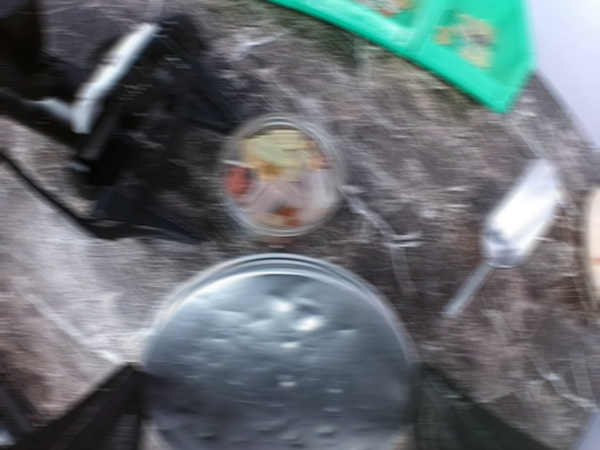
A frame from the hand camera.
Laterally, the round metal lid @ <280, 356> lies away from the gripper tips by 0.001 m right.
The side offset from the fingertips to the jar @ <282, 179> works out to 0.004 m right.
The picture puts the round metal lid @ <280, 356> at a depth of 0.084 m.
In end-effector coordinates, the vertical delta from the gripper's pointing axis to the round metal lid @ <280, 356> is 0.017 m up.
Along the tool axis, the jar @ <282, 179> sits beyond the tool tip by 0.158 m.
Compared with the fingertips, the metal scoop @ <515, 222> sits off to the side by 0.211 m right.
